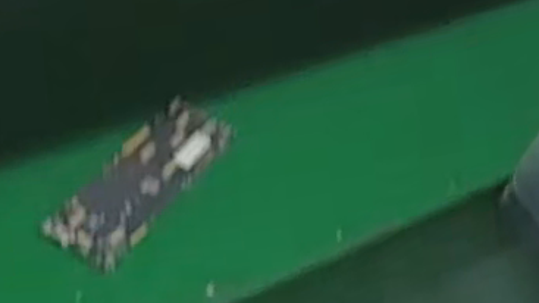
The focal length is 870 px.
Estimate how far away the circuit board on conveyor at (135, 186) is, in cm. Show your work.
Edges: (71, 253), (210, 114)
Physical span ≈ 10.8 cm
Span in pixels = √((210 - 71)² + (253 - 114)²) = 197 px
Distance from the camera = focal length · physical span / span in pixels = 870 · 10.8 / 197 = 47.7 cm
